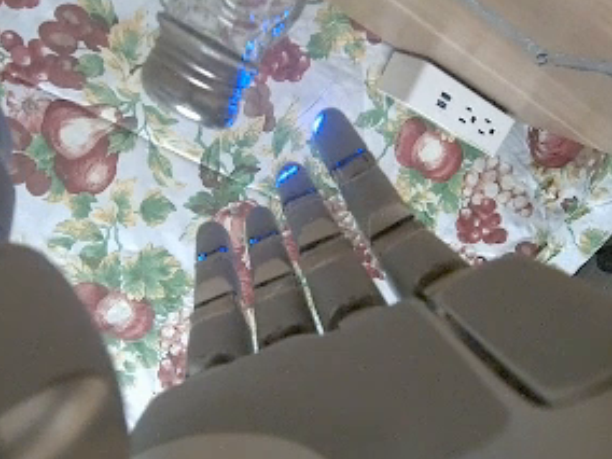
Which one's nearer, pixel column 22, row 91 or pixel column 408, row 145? pixel column 22, row 91
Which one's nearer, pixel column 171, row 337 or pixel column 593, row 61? pixel column 593, row 61
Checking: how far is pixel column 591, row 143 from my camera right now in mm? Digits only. 465
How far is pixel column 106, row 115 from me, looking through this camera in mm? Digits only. 461
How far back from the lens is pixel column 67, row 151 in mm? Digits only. 459
